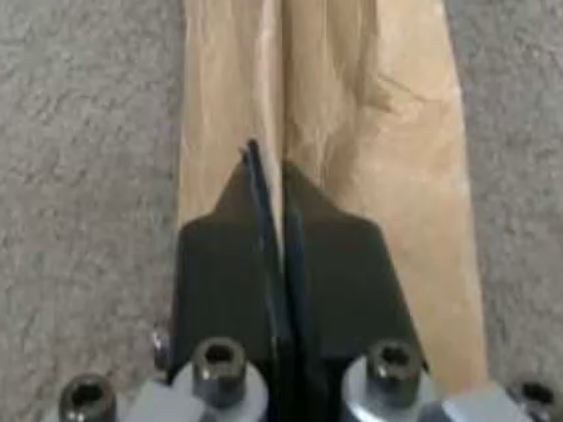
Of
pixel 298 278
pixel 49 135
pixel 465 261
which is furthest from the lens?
pixel 49 135

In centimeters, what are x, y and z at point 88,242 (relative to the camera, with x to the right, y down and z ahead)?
(-5.2, 0.7, 17.3)

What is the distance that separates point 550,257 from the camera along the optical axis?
0.594ft

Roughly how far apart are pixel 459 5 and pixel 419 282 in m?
0.096

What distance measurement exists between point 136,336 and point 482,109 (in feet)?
0.365

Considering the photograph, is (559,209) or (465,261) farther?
(559,209)

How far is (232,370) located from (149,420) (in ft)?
0.048

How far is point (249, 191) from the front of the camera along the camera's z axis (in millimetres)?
123

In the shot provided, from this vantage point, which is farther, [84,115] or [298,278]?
[84,115]

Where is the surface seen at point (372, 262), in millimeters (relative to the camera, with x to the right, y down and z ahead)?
(15, 7, 110)

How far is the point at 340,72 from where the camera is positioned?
159 mm

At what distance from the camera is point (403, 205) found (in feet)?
0.484

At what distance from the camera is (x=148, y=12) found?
0.672 ft

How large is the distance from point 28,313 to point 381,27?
0.338 feet

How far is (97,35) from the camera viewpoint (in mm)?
199

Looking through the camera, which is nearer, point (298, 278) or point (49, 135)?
point (298, 278)

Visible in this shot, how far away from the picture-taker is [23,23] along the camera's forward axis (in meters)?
0.198

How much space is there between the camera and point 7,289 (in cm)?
16.5

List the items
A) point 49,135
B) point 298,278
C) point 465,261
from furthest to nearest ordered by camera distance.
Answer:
point 49,135
point 465,261
point 298,278

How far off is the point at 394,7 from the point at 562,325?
7.6 cm

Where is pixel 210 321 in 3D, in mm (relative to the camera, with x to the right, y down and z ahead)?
(-11, 12, 97)

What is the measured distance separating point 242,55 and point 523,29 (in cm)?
10.6

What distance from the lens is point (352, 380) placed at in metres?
0.092
